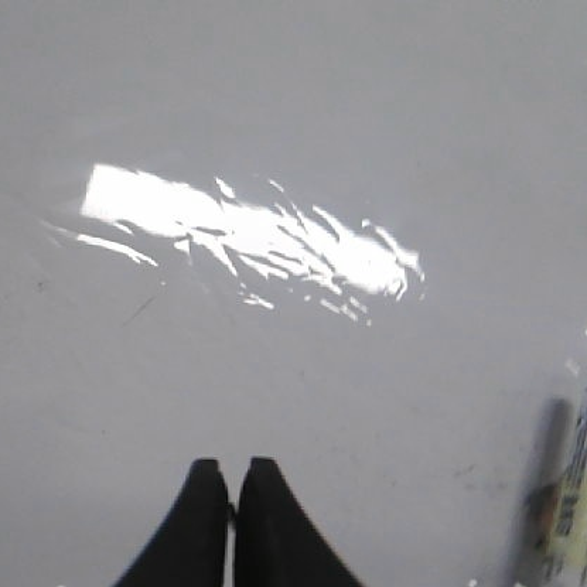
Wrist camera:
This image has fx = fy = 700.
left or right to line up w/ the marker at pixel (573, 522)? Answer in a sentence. To bring the tool in line with the marker at pixel (573, 522), nudge it right.
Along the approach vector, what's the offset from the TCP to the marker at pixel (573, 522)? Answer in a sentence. The remaining forward travel before the fingers are even with the marker at pixel (573, 522) is 0.147 m.
